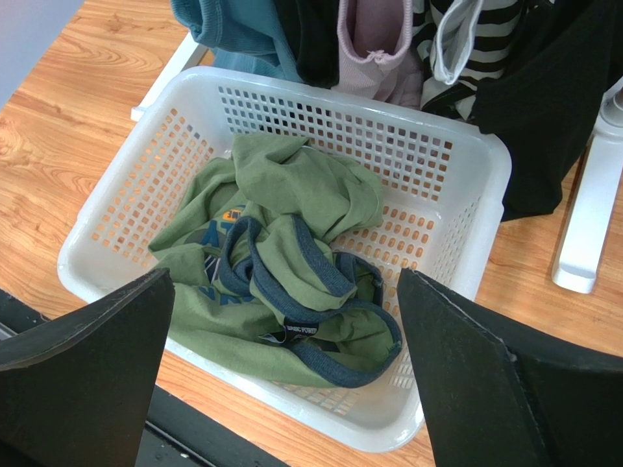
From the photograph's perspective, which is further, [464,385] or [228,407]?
[228,407]

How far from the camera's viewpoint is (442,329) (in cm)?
10.9

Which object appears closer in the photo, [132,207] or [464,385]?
[464,385]

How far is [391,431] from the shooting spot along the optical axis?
282mm

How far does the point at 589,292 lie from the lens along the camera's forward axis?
0.386 meters

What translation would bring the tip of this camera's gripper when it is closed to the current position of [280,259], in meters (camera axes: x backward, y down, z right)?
(-0.199, 0.005, -0.016)

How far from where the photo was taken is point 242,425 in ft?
1.297

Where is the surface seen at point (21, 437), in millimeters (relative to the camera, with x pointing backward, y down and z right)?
(-64, 33, -47)

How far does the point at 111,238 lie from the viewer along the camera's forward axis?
0.414m

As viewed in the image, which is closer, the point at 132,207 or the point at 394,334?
the point at 394,334

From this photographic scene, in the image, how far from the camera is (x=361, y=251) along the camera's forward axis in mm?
434

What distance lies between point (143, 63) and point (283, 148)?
372mm

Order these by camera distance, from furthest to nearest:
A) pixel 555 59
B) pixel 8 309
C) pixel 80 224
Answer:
pixel 8 309 > pixel 80 224 > pixel 555 59

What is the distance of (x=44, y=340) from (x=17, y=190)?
1.998ft

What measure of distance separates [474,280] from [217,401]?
0.268m

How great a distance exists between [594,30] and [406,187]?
0.752 ft

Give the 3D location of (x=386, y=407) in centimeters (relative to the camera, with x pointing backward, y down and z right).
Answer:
(-32.0, 13.1, 5.6)

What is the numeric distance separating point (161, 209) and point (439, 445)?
16.19 inches

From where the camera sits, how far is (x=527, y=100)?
26.1 centimetres

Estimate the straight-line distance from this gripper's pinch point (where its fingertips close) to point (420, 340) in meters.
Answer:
0.050

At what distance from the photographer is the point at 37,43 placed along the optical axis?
68.3 cm

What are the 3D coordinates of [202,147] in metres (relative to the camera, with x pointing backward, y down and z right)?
(-0.487, -0.102, -0.129)

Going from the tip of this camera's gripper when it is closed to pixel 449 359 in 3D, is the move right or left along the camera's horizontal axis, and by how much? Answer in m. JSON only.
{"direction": "right", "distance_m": 0.043}

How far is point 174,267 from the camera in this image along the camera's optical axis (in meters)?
0.364

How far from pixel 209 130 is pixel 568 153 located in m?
0.356

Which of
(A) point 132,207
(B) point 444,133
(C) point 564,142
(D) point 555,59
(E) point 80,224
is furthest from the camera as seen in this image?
(A) point 132,207

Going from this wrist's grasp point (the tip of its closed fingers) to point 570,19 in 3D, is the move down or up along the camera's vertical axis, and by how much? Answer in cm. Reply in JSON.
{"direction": "up", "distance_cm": 12.6}
